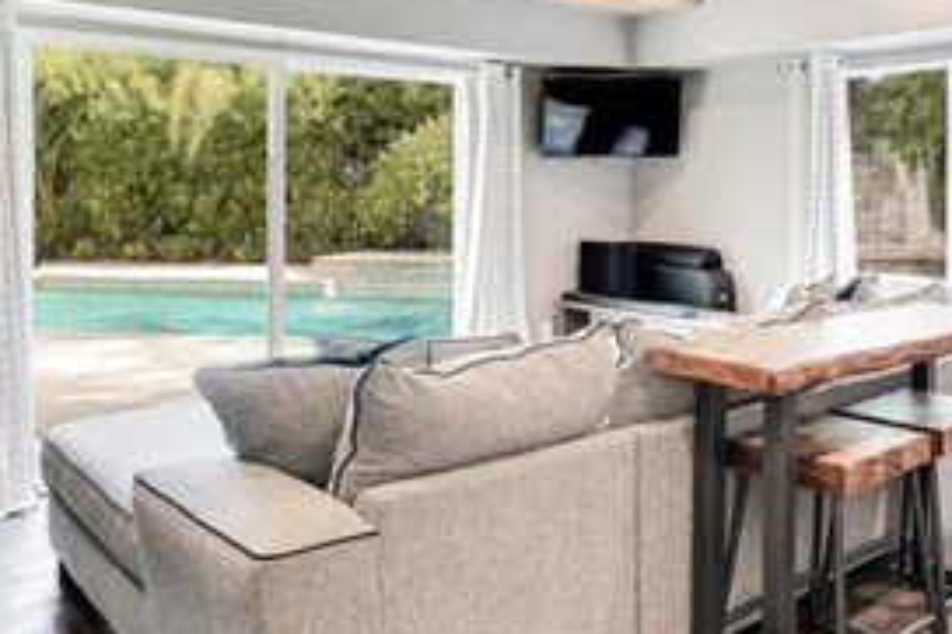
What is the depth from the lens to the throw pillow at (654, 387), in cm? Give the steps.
Opposite edges: (646, 321), (646, 423)
Physical size across the line of sight ~ 26.7 cm
Apparent size = 423 - 321 = 102 px
Focal length ~ 980 px
Distance = focal length * physical size / apparent size = 980 * 26.7 / 102 = 256.5 cm
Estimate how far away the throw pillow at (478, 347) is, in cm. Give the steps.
Opposite edges: (422, 355), (521, 340)
Physical size across the line of sight ~ 25.8 cm
Apparent size = sqrt((521 - 422)**2 + (355 - 340)**2) = 100 px
Distance = focal length * physical size / apparent size = 980 * 25.8 / 100 = 252.8 cm
